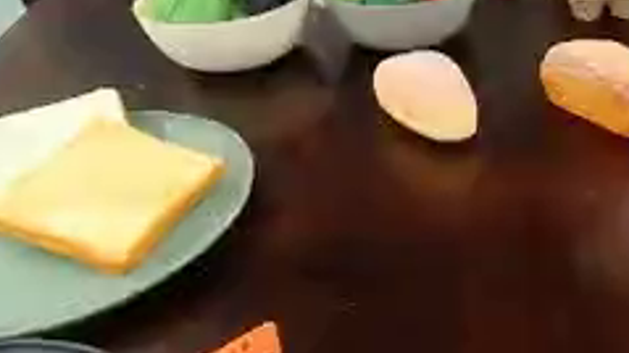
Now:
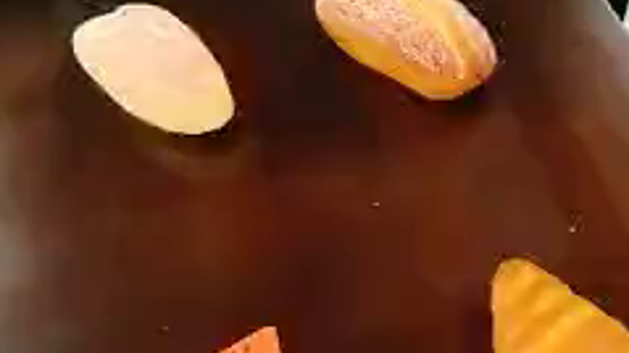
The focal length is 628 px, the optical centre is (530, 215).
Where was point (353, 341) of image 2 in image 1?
[573, 279]
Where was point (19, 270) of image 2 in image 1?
[315, 212]
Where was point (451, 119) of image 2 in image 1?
out of view
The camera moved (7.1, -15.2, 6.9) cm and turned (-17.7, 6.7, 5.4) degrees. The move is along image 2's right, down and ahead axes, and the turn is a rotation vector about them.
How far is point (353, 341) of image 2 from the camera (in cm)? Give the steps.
Same point in image 1: (573, 279)
Lens distortion: small
Without the rotation = (573, 279) rotated by (17.7, -6.7, -5.4) degrees = (496, 82)
Shift in y = 82 - 341 = -259 px
Pixels from centre = 82 - 215 = -133 px
Depth = (focal length * move down - pixels from centre * move ahead) / shift = (628 * (-15.2) - (-133) * 6.9) / (-259) = (-9545.6 - (-917.7)) / (-259) = -8627.9 / (-259) = 33.3 cm
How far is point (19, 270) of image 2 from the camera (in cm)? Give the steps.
Same point in image 1: (315, 212)
Lens distortion: too large to triangulate
Depth by eye: about 34.7 cm
